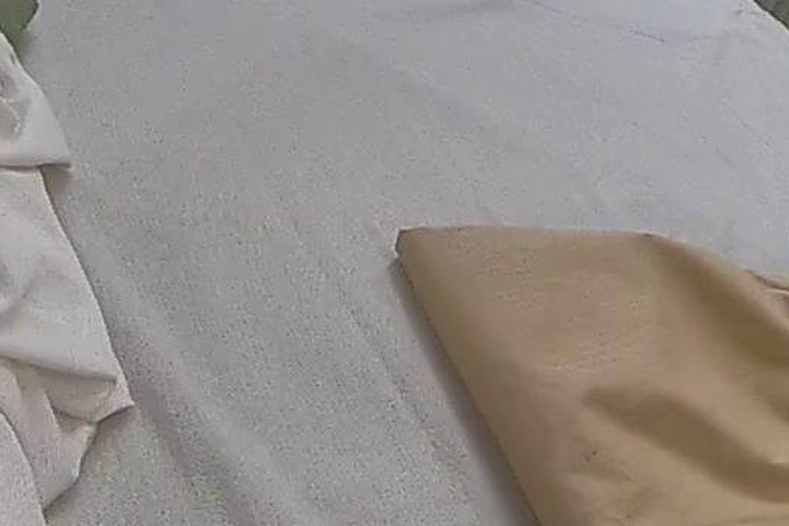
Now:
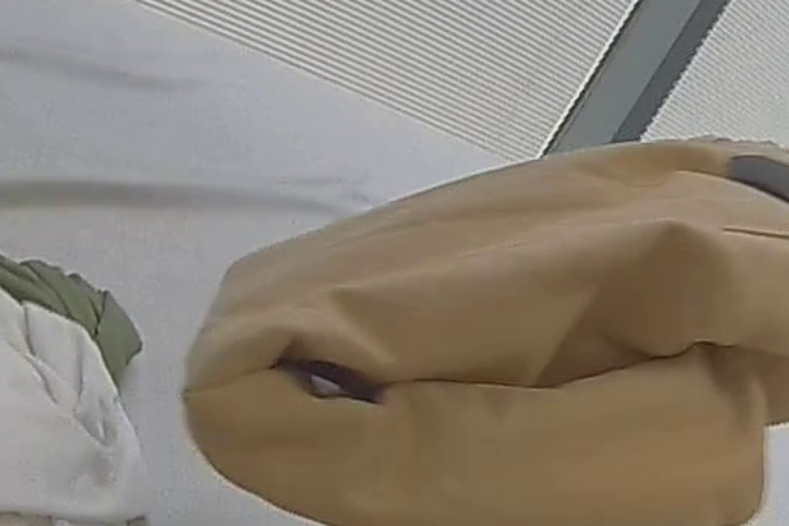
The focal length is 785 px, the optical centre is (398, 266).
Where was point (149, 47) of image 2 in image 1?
out of view
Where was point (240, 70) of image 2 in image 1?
out of view
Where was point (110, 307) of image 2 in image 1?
out of view
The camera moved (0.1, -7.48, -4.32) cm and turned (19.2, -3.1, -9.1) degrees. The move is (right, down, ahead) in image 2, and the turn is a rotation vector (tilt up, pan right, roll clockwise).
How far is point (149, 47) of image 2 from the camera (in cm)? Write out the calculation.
Match in image 1: out of view, so can't triangulate
Depth ~ 91.4 cm
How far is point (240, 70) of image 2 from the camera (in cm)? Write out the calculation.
Match in image 1: out of view, so can't triangulate
Depth ~ 102.8 cm
